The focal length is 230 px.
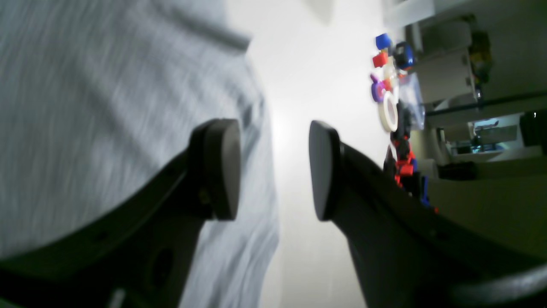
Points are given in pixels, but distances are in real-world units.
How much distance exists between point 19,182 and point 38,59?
7.2cm

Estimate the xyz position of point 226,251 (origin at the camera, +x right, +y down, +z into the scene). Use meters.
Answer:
(-0.046, 0.095, 0.228)

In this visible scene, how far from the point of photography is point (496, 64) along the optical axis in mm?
3603

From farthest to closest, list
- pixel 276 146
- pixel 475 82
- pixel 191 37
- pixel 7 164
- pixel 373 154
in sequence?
pixel 475 82 > pixel 373 154 > pixel 276 146 > pixel 191 37 > pixel 7 164

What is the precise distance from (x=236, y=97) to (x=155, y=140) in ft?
0.34

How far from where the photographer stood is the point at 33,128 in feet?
0.43

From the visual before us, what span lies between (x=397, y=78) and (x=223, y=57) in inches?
29.12

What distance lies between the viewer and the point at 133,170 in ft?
0.56

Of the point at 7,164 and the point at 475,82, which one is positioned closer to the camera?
the point at 7,164

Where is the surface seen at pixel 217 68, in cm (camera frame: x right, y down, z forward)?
(-5.8, -8.8, 23.9)

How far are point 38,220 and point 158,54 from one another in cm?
14.0

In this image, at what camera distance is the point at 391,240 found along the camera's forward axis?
0.206 feet

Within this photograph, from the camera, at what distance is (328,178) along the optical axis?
9.0 centimetres

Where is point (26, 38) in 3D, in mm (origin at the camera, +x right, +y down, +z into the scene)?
(-143, -67, 132)

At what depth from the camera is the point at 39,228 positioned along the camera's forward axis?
0.426ft

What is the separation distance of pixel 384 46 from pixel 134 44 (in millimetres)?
722

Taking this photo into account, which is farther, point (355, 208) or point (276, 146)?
point (276, 146)

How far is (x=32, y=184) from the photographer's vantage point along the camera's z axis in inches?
5.09

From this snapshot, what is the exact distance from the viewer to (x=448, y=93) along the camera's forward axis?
162.53 inches

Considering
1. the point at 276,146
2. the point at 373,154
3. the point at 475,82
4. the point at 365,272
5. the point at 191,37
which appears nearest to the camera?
the point at 365,272

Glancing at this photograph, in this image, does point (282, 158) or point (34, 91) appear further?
point (282, 158)

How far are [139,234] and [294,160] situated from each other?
10.94 inches

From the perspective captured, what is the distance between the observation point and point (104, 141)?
0.16 metres
